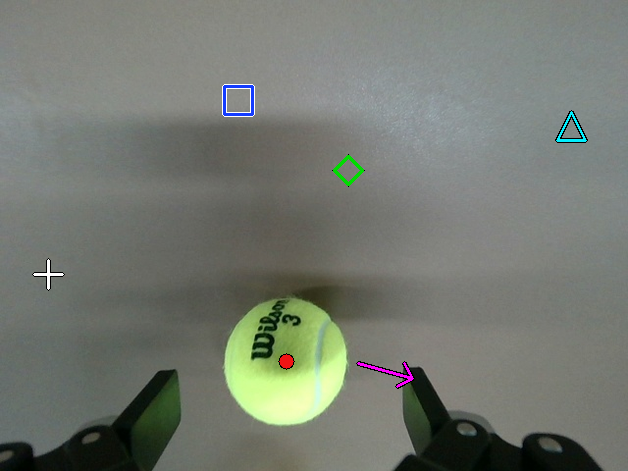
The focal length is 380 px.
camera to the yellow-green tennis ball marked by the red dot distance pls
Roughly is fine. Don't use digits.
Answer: Nineteen centimetres
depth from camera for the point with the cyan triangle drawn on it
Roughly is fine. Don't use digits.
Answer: Twenty-one centimetres
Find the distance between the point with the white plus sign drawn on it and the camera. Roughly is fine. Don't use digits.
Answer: Twenty-four centimetres
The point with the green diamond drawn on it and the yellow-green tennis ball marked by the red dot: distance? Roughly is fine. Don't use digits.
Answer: Eleven centimetres
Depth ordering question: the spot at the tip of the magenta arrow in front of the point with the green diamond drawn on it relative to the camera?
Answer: Yes
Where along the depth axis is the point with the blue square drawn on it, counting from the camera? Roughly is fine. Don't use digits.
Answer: Twenty-one centimetres
